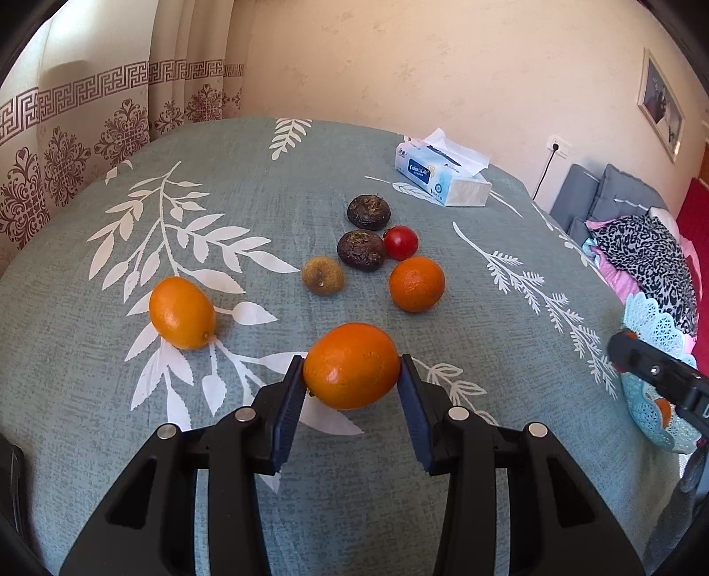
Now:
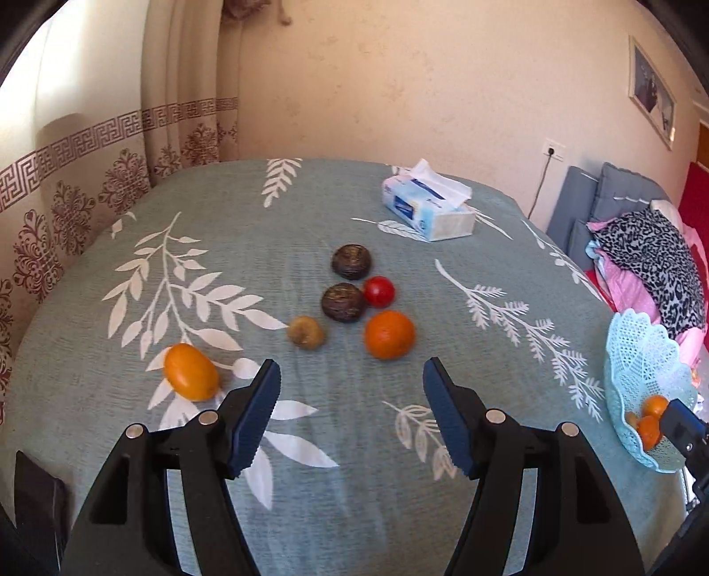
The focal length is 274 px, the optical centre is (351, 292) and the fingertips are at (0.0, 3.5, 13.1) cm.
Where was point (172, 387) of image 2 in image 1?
[157, 332]
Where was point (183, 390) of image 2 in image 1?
[170, 335]
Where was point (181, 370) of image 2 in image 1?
[169, 309]
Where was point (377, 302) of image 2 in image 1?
[398, 252]
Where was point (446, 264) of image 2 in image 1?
[463, 227]
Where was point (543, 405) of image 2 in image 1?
[567, 375]
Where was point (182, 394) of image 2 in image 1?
[169, 339]
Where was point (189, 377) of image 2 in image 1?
[179, 318]
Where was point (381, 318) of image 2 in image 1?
[411, 263]
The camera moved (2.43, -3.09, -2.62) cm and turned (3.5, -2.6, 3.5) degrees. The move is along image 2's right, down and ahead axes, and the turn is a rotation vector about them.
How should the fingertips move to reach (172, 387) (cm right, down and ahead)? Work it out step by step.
Same point in image 1: (157, 332)
Lens distortion: too large to triangulate
Depth by eye ≈ 15.0 cm
Right of the camera ≈ -12.3 cm
Down from the camera ≈ 6.5 cm
Offset = (right, down, depth) - fingertips = (-12.3, 6.5, 15.0) - (0.0, 3.5, 13.1) = (-12.3, 3.0, 1.9) cm
Between the fingers? no
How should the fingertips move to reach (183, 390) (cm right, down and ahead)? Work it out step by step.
Same point in image 1: (170, 335)
Lens distortion: too large to triangulate
Depth by eye ≈ 14.8 cm
Right of the camera ≈ -11.2 cm
Down from the camera ≈ 6.5 cm
Offset = (right, down, depth) - fingertips = (-11.2, 6.5, 14.8) - (0.0, 3.5, 13.1) = (-11.2, 3.0, 1.7) cm
Between the fingers? no
